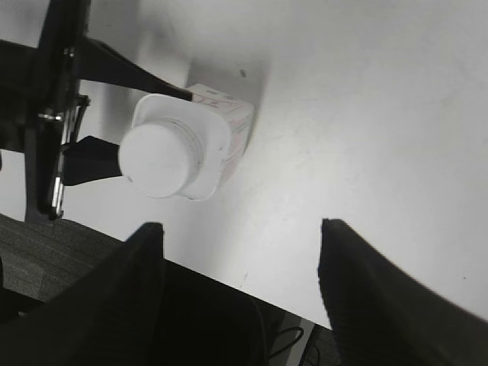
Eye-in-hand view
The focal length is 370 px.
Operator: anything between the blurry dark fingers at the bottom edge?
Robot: No, those fingers are apart with nothing held between them.
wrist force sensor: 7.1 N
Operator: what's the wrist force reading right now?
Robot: The wrist force sensor reads 7.1 N.
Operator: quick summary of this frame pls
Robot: A white, round-topped container sits by black pincer-like jaws on a pale surface, with blurry dark gripper fingers in the foreground.
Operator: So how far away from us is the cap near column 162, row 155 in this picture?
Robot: 186 mm
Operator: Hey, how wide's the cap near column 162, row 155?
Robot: 39 mm
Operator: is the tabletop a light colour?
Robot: Yes, it's whitish.
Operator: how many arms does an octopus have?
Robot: An octopus has eight arms.
